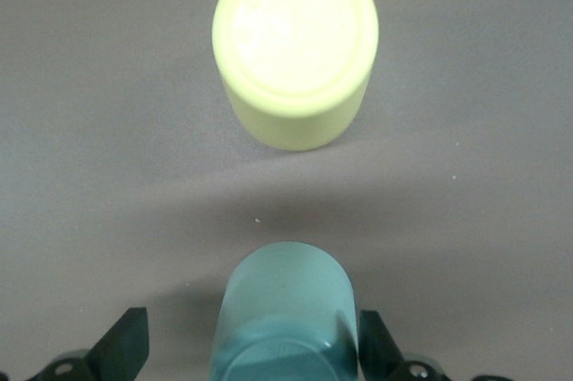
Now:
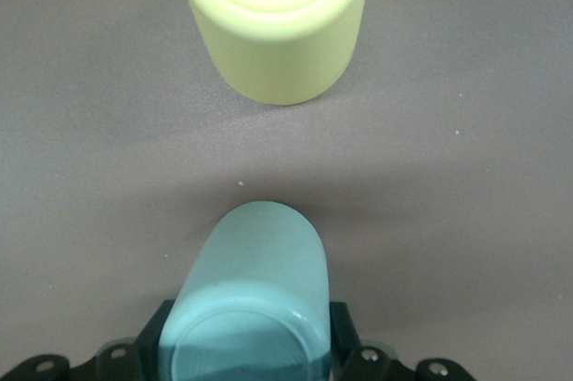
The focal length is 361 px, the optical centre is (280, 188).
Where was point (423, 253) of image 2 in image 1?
[423, 286]
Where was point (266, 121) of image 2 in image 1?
[281, 165]
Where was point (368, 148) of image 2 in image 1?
[373, 190]
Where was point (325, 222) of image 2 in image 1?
[333, 257]
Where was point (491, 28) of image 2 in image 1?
[484, 84]
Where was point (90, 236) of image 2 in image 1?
[119, 266]
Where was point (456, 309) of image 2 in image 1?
[454, 338]
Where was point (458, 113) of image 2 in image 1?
[455, 160]
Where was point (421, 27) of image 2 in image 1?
[421, 83]
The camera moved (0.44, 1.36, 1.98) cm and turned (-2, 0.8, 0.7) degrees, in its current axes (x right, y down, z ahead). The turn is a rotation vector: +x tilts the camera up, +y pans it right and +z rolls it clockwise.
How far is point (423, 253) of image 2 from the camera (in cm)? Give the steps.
In image 1: (423, 286)
Lens distortion: small
Corrected for the turn = (423, 286) rotated by (2, -0.8, -0.7) degrees = (417, 270)
Disparity in y = 270 - 253 = 17 px
Pixels from centre = 270 - 188 = 82 px
Depth = (focal length * move down - pixels from centre * move ahead) / disparity = (361 * 1.36 - 82 * 1.98) / 17 = (490.96 - 162.36) / 17 = 328.6 / 17 = 19.3 cm
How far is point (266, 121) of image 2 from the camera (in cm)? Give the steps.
In image 1: (281, 165)
Lens distortion: small
Corrected for the turn = (281, 165) rotated by (2, -0.8, -0.7) degrees = (276, 152)
Disparity in y = 152 - 121 = 31 px
Pixels from centre = 152 - 188 = -36 px
Depth = (focal length * move down - pixels from centre * move ahead) / disparity = (361 * 1.36 - (-36) * 1.98) / 31 = (490.96 - (-71.28)) / 31 = 562.24 / 31 = 18.1 cm
